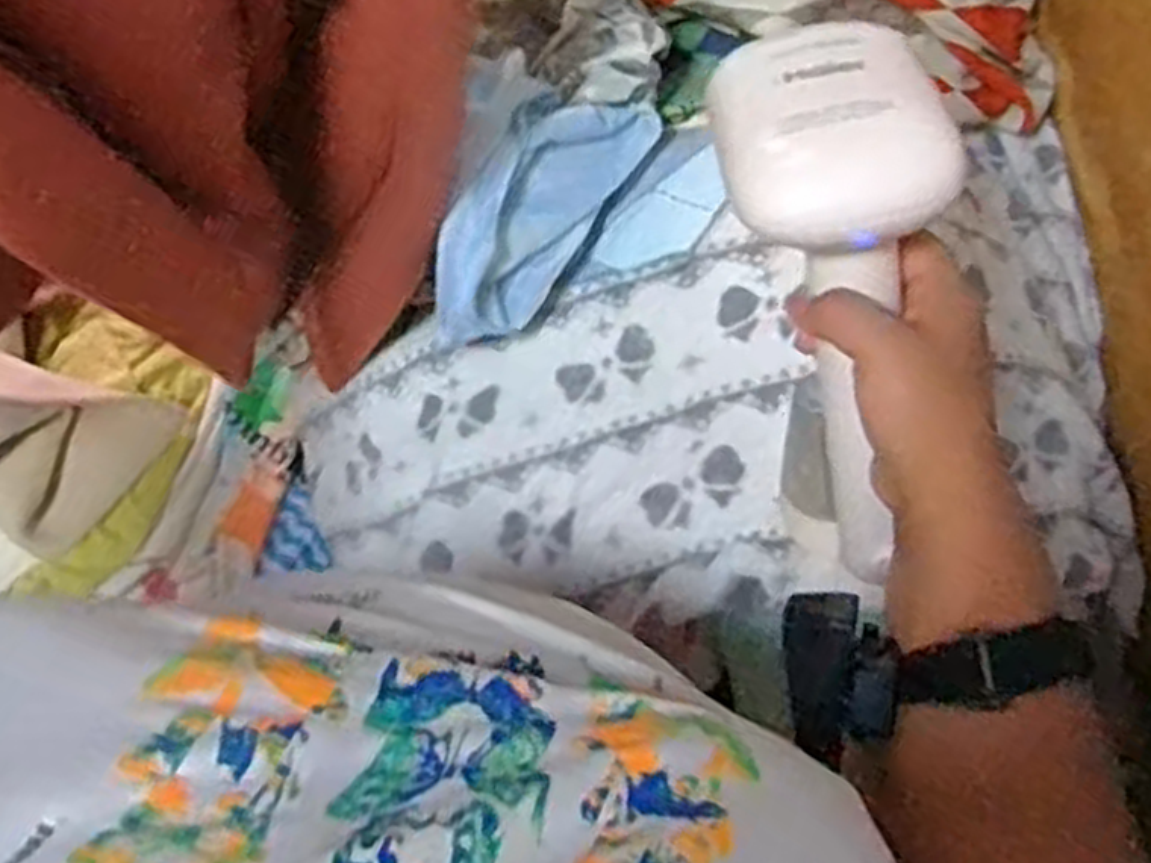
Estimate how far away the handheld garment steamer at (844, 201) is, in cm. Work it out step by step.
Opposite edges: (723, 59), (884, 580)
Physical size ≈ 24.5 cm
Size in the image = √((884 − 723)² + (580 − 59)²) = 545 px
Focal length ≈ 1140 px
Distance = focal length × physical size / size in the image = 1140 × 24.5 / 545 = 51.2 cm
